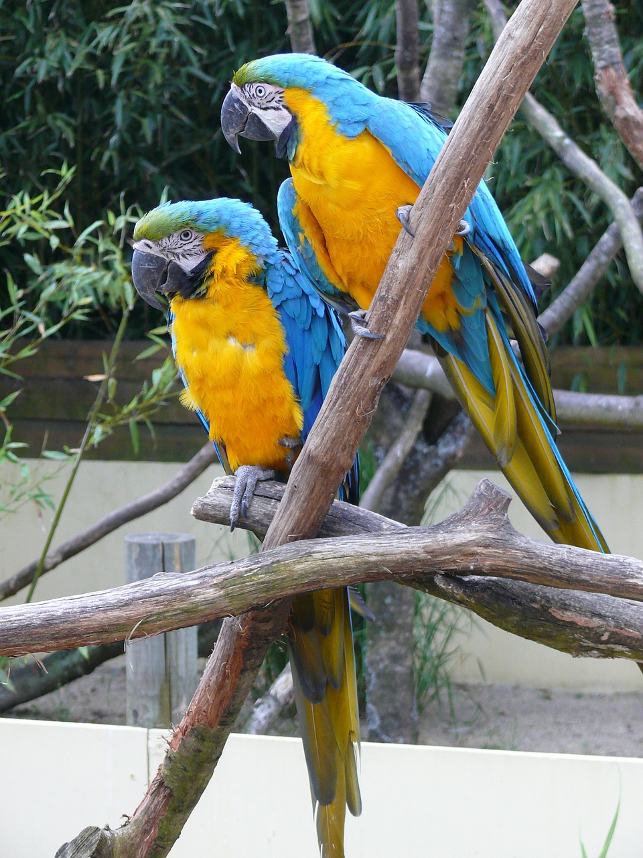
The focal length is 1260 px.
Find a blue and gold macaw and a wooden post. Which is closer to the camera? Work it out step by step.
Blue and gold macaw: pixel (358, 242), depth: about 148.0 cm
Wooden post: pixel (165, 651), depth: about 202.3 cm
Depths: 148.0 < 202.3
Closer: blue and gold macaw
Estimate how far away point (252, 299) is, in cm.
159.2
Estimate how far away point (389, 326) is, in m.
1.337
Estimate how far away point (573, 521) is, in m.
1.451
